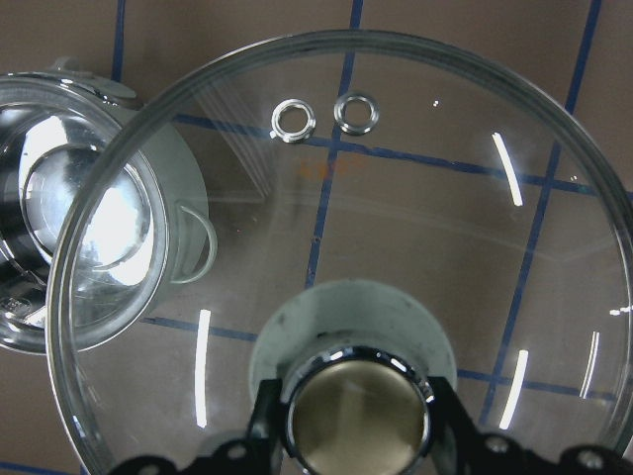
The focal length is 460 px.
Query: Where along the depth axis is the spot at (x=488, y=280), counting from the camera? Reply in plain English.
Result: About 512 millimeters from the camera.
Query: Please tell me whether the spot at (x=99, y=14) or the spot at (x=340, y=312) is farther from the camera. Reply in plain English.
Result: It would be the spot at (x=99, y=14).
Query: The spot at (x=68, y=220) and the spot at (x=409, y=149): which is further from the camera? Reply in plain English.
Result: It would be the spot at (x=409, y=149).
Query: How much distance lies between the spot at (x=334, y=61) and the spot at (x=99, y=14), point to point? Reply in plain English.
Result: 250 millimeters or so.
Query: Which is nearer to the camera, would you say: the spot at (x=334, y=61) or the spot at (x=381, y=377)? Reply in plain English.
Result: the spot at (x=381, y=377)
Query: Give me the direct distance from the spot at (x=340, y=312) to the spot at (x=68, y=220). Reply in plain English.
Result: Best guess: 120 millimeters.
